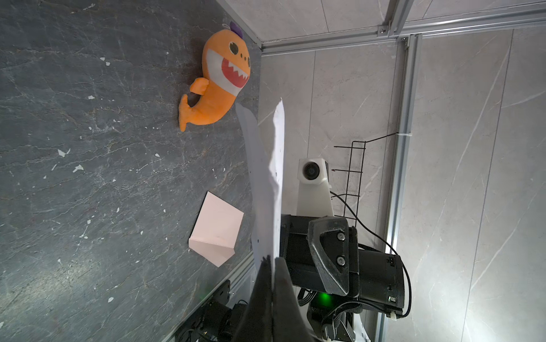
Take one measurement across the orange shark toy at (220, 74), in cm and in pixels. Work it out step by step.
Real size ≈ 21.8 cm
Opposite edges: (199, 124), (240, 29)
Size in pixels = √((240 - 199)² + (124 - 29)²) = 103 px
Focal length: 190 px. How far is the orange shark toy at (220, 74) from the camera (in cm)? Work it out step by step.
Distance = focal length × real size / size in pixels = 190 × 21.8 / 103 = 40.2 cm
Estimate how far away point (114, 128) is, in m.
0.287
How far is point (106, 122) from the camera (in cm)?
27.6
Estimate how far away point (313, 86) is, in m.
0.700
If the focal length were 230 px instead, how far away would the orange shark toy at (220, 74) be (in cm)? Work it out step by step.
Distance = focal length × real size / size in pixels = 230 × 21.8 / 103 = 48.7 cm
